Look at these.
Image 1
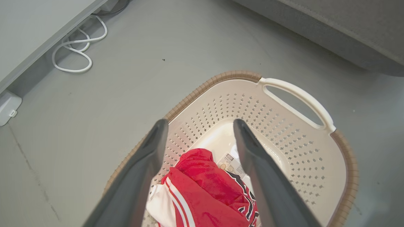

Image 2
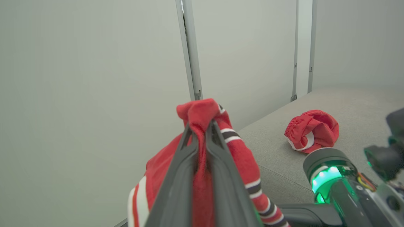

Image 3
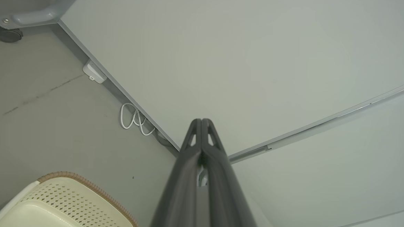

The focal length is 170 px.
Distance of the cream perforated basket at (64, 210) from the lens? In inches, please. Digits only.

16.8

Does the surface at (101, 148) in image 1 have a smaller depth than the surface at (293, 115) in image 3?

yes

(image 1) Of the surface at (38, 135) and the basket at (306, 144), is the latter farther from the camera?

no

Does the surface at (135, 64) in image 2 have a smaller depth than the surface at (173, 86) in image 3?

yes

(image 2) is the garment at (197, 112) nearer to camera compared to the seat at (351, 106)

yes

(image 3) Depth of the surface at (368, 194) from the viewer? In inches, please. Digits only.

41.0

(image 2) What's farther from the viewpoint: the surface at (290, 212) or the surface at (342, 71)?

surface at (342, 71)

